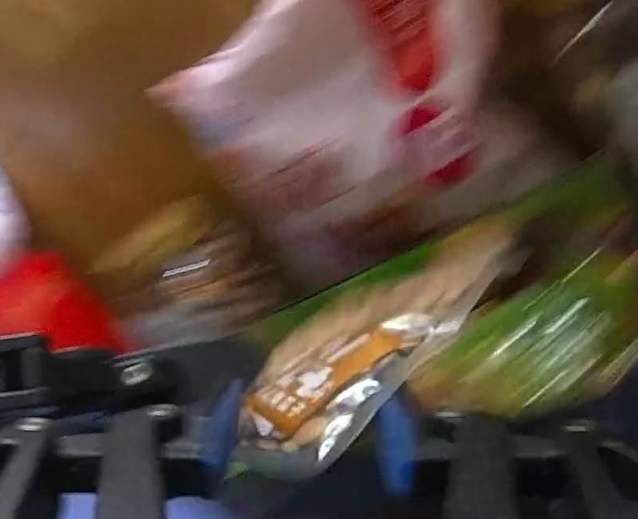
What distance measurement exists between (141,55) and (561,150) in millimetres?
304

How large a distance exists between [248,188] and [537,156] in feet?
0.622

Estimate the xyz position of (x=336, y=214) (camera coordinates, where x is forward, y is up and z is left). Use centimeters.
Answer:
(33.3, 2.5, -1.0)

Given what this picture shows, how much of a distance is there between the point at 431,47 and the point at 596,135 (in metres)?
0.089

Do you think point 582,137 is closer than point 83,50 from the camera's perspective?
Yes

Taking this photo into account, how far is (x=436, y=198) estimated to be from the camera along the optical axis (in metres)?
0.288

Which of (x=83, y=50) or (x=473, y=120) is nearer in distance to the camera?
(x=473, y=120)

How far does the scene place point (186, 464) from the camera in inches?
3.48

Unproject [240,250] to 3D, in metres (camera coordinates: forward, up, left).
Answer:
(0.451, 0.007, 0.060)

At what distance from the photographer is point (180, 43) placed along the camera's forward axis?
39.3 centimetres

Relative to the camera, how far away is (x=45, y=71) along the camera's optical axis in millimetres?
449

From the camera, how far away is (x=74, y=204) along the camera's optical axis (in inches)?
21.13

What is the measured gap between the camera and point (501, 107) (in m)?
0.273

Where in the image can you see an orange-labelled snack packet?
(320, 380)

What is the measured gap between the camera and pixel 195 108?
38.0cm

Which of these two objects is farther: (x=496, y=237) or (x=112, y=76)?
(x=112, y=76)

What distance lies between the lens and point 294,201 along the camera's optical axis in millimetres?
353

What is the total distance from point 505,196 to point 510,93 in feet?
0.172
